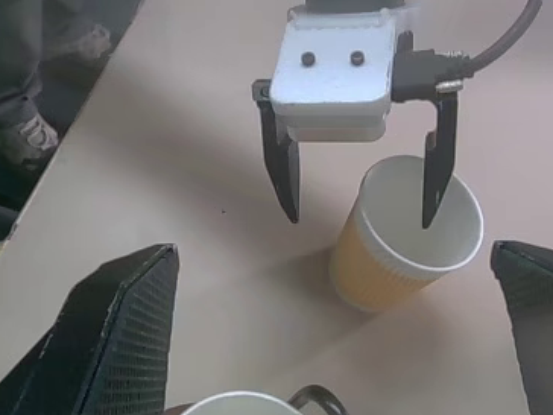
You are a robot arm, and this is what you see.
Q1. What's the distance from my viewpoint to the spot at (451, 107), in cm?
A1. 27.6 cm

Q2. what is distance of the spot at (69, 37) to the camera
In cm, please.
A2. 124.9 cm

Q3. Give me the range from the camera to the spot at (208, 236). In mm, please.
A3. 371 mm

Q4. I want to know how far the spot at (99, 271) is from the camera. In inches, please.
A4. 3.4 in

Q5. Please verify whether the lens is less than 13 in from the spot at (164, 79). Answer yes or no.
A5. no

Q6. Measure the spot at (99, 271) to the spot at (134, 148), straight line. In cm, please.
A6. 31.4 cm

